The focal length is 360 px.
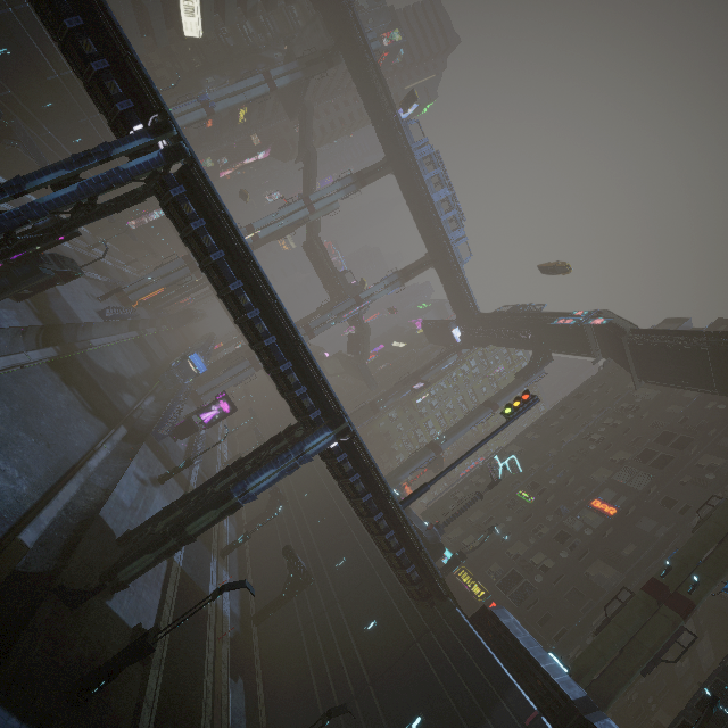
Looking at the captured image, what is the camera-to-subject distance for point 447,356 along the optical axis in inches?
2469

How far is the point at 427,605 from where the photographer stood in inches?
837

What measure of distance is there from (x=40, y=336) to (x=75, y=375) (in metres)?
3.50

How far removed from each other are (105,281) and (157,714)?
4383 cm

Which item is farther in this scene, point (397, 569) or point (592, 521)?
point (592, 521)

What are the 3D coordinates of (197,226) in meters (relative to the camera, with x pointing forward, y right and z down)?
(14.32, -6.56, -5.39)

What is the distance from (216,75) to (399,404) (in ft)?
206

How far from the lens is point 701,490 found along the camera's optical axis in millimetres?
31094

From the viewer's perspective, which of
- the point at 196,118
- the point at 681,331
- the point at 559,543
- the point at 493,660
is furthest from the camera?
the point at 196,118

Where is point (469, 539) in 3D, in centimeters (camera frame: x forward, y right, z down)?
(3606, 1042, 1741)

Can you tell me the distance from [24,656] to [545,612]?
32175 millimetres

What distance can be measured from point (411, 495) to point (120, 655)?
43.0ft

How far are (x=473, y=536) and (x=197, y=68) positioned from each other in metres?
73.9

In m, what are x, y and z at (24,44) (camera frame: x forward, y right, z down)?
(22.12, -20.64, -19.39)

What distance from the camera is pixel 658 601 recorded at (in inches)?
797

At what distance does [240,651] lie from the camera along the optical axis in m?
22.0

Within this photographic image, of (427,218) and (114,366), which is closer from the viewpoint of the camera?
(114,366)

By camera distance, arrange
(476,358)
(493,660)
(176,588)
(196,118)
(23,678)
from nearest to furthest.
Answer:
1. (23,678)
2. (493,660)
3. (176,588)
4. (196,118)
5. (476,358)

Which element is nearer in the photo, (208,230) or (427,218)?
(208,230)

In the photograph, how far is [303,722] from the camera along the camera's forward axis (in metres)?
19.2

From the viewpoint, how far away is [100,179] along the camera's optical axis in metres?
13.2

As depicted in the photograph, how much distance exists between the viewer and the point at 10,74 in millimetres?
23766

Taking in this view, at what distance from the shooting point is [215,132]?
67.9m
